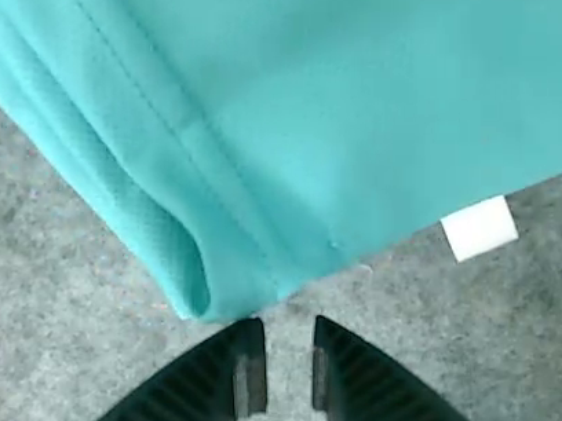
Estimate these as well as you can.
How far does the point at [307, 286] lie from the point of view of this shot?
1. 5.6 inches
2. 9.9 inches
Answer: 1
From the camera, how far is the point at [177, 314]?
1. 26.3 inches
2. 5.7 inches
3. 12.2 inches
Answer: 2
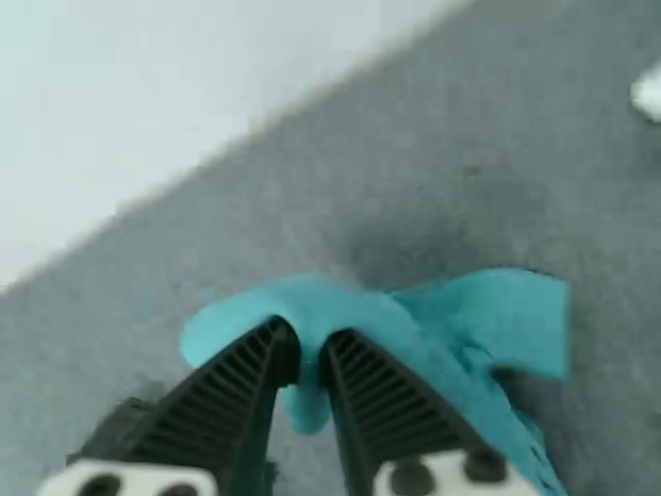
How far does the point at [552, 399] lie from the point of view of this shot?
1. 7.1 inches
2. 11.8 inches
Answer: 2
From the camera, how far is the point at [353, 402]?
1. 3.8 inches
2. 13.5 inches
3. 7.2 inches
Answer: 1
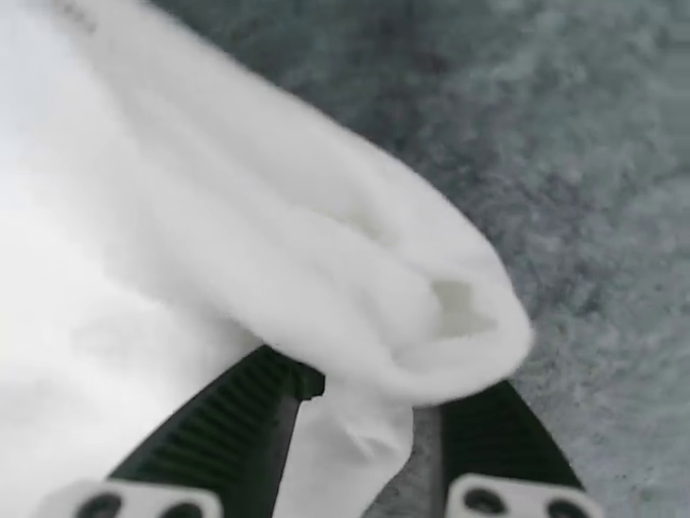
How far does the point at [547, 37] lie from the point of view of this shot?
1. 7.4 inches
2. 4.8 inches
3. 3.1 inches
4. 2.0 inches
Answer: 3
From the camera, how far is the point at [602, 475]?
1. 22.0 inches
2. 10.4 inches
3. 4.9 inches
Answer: 3
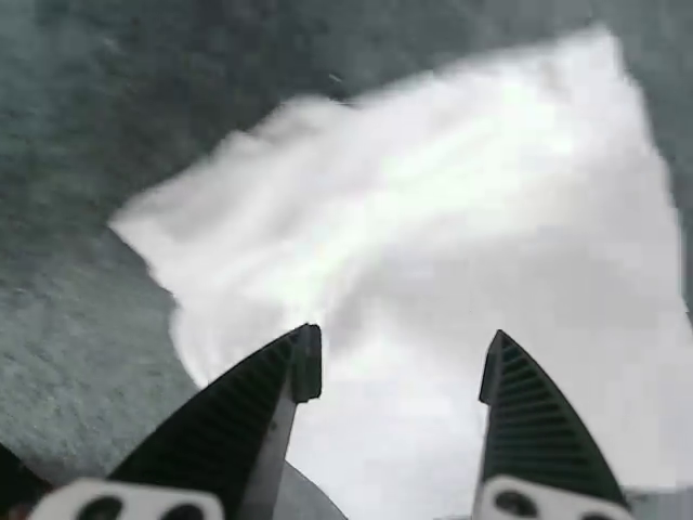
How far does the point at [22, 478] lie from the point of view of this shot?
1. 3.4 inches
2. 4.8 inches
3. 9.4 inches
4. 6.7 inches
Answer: 3
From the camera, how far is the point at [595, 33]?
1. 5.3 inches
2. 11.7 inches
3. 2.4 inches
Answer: 1
